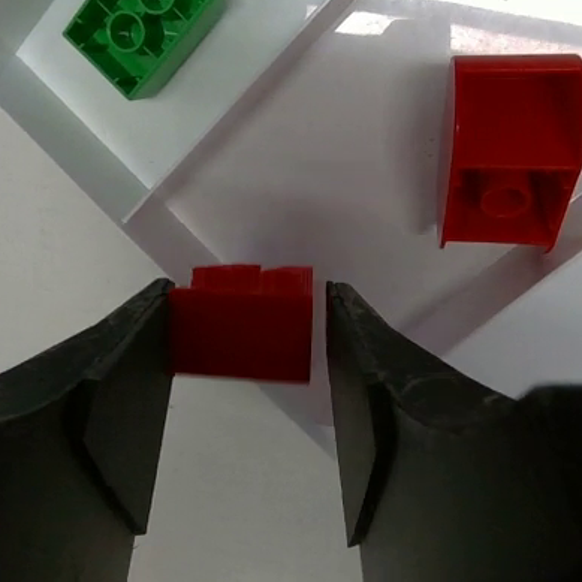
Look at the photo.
Which direction, as seen by the camera, would carry the red lego at column 516, row 109 away from the green lego at column 151, row 9 rather than toward it: right or left? Answer: right
Suppose this photo were printed on window glass so it reads correctly from indoors. Seen from outdoors, is the green lego at column 151, row 9 to the right or left of the red lego at column 516, row 109? Answer: right
